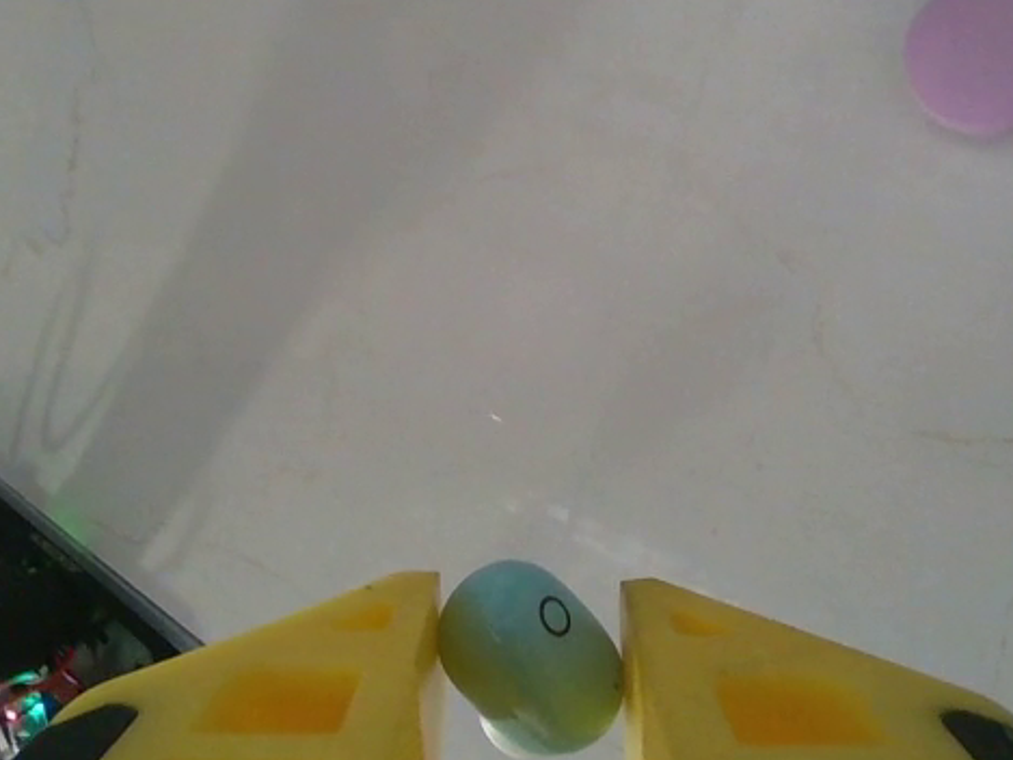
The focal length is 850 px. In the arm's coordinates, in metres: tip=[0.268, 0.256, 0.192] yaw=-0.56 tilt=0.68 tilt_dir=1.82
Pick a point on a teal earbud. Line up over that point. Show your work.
Teal earbud: at (534, 657)
Going straight down, the gripper lands at: (535, 616)
Error right in the image: about 0.006 m
Error up in the image: about 0.000 m
Image right, in the arm's axes = (cos(yaw), sin(yaw)) = (cos(-0.56), sin(-0.56)) = (0.847, -0.531)
Image up, in the arm's axes = (-sin(yaw), cos(yaw)) = (0.531, 0.847)
Move = error right * image right + error up * image up = 0.006 * (0.847, -0.531) + 0.000 * (0.531, 0.847) = (0.005, -0.003) m
New position = tip + move = (0.268, 0.256) + (0.005, -0.003) = (0.273, 0.253) m
Distance to move = sqrt(0.005^2 + (-0.003)^2) = 0.006 m
Lined up to begin with (within 0.02 m)? 0.006 < 0.02, so yes
